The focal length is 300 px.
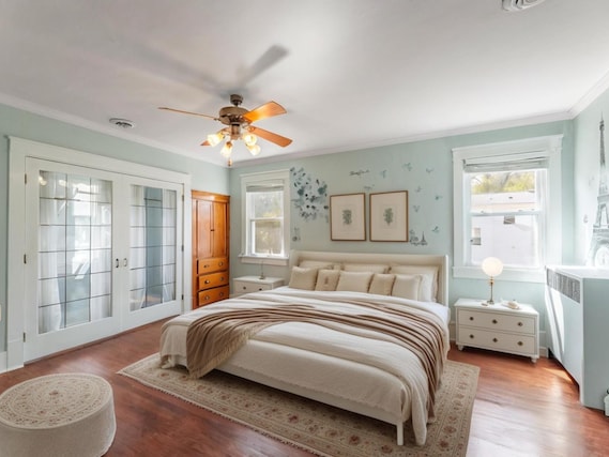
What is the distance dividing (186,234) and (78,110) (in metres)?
2.14

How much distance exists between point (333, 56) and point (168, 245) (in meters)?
3.63

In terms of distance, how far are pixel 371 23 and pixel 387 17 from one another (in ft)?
0.32

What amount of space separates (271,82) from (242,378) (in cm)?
264

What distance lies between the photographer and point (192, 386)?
2596mm

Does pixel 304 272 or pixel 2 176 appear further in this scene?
pixel 304 272

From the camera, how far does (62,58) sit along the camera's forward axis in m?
2.23

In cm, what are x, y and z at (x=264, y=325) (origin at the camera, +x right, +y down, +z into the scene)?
(-34, 85, 260)

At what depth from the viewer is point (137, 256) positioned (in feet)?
13.6

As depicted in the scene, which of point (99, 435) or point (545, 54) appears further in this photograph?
point (545, 54)

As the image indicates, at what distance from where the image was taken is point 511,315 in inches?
124

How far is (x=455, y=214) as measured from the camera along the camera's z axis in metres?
3.75

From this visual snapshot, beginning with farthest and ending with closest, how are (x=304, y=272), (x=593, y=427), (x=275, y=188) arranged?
1. (x=275, y=188)
2. (x=304, y=272)
3. (x=593, y=427)

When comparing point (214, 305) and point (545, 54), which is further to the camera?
point (214, 305)

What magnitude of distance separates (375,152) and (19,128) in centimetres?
409

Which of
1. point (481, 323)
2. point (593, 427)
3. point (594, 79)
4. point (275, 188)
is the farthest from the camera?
point (275, 188)

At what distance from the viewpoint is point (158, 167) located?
435 centimetres

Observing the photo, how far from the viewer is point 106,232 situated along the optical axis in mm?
3763

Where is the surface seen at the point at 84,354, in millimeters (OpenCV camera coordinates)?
(-2437, 1396, 3314)

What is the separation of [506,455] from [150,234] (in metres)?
4.44

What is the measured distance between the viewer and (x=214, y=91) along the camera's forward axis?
267cm

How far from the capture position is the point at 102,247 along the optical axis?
373 centimetres

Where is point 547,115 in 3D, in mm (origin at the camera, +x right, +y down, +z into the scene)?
(2699, -1260, 3294)
